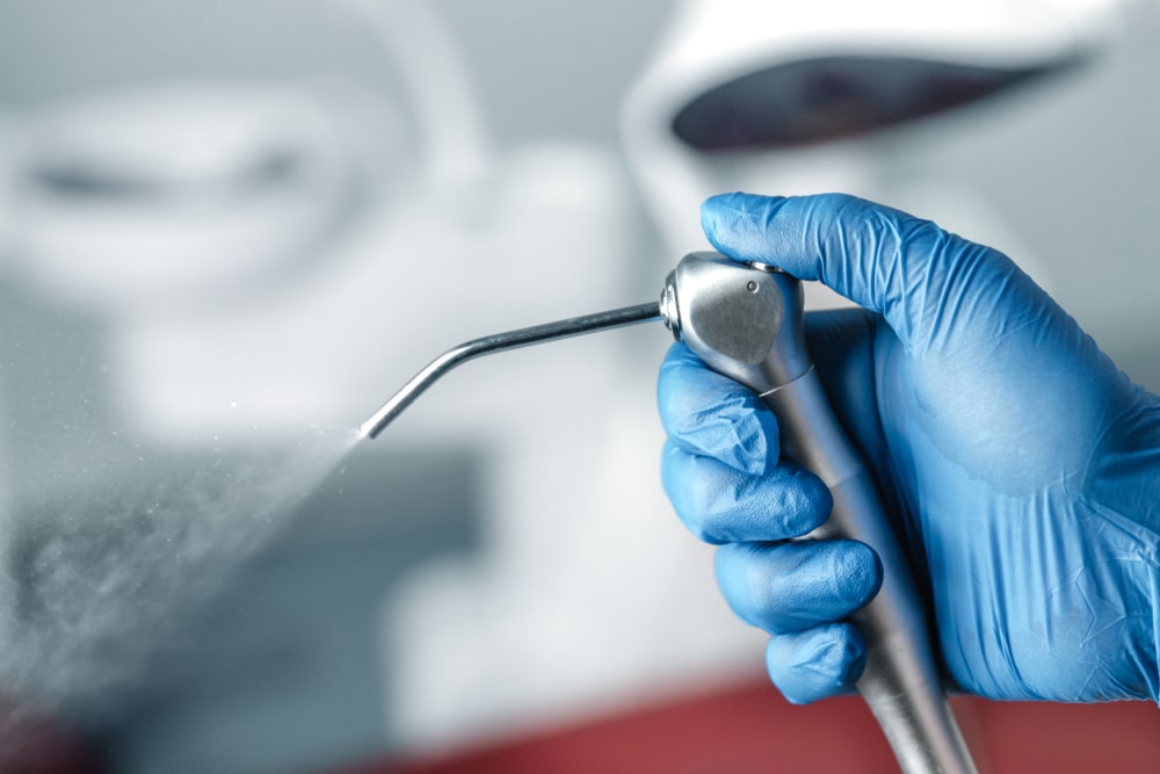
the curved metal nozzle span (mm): 80
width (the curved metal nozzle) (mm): 4
